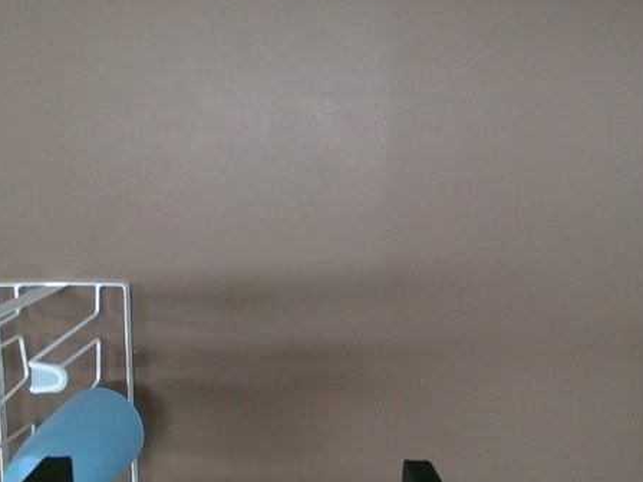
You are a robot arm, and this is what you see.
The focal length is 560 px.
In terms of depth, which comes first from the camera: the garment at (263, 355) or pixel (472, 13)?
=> no garment in view
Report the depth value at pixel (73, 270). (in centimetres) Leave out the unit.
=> 50.5
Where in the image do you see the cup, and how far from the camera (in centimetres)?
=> (83, 441), 40.3 cm
